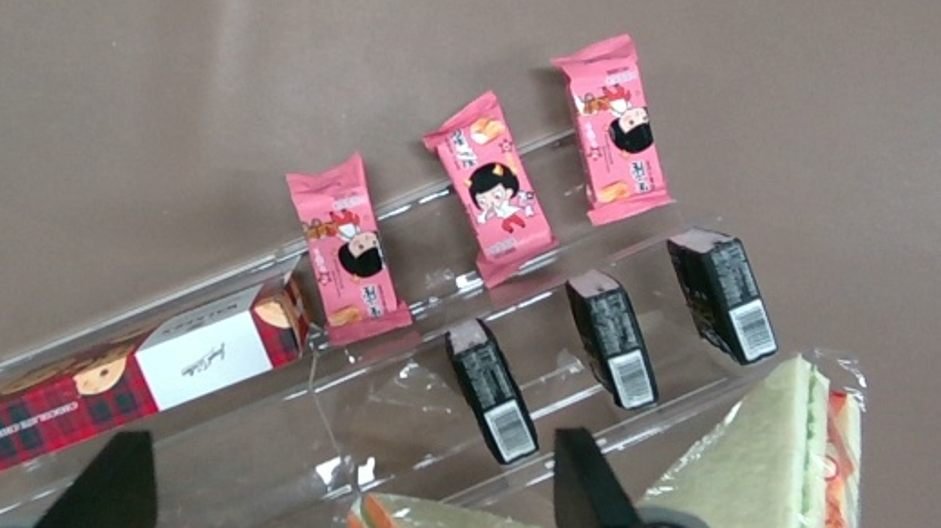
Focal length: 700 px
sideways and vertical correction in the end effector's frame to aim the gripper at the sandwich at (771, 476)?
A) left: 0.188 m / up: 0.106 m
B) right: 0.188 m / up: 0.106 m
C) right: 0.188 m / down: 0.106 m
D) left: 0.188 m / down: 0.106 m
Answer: C
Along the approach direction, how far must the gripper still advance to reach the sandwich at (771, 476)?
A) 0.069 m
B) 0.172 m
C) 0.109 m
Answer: B
